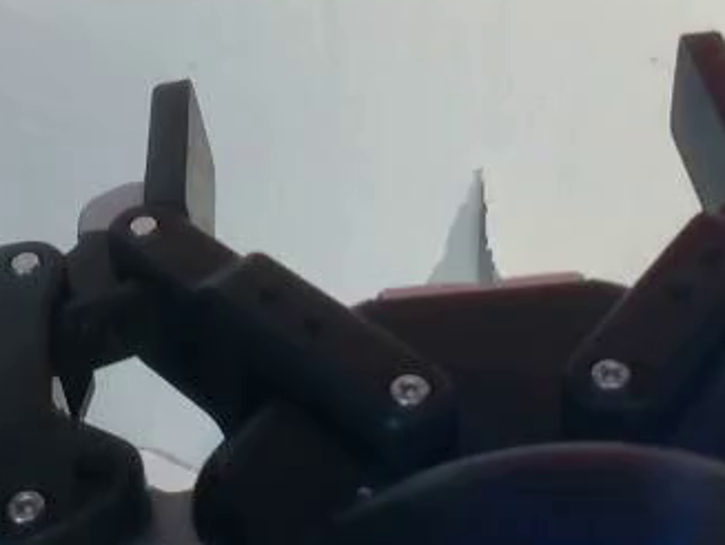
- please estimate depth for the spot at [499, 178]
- About 70.0 cm
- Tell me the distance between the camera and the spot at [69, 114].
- About 65.9 cm
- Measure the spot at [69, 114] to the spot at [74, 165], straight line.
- About 3.3 cm
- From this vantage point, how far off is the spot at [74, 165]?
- About 68.3 cm
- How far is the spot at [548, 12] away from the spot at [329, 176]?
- About 14.1 cm
